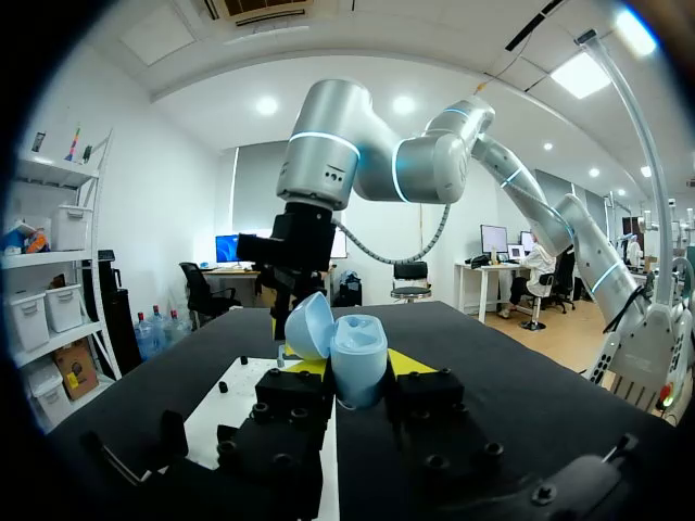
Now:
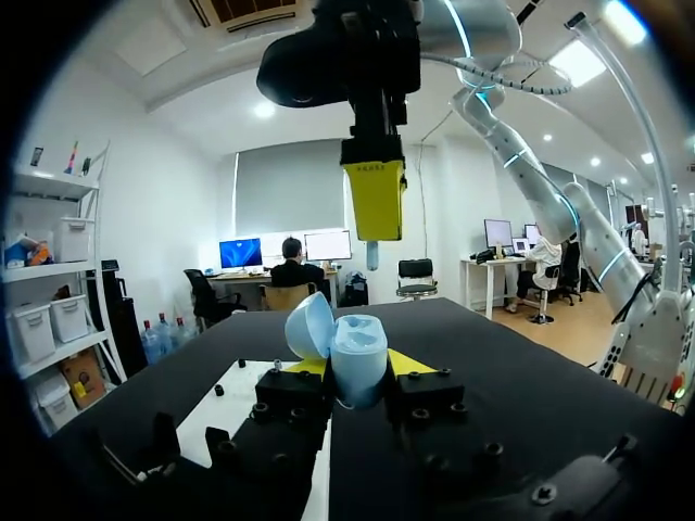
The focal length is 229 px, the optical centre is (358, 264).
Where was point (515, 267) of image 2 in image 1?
[509, 273]
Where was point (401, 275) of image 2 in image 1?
[396, 276]
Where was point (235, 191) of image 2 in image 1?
[233, 186]
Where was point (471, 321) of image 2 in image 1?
[467, 325]
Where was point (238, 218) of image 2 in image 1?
[235, 213]
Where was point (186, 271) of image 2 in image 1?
[181, 264]
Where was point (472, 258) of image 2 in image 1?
[467, 263]
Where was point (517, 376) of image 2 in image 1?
[511, 379]
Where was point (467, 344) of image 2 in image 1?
[463, 347]
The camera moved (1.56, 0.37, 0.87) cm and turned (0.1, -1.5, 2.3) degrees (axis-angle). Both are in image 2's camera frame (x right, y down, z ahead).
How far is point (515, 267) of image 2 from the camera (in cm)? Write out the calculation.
Match in image 1: (509, 273)
Lens distortion: too large to triangulate
Depth by eye ≈ 269.2 cm
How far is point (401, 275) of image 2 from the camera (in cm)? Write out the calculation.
Match in image 1: (396, 276)
Lens distortion: small
Without the rotation = (396, 276) rotated by (-0.1, 1.5, -2.3) degrees = (403, 275)
Shift in x = 403 - 401 = 2 px, too small to triangulate
Depth by eye ≈ 203.8 cm
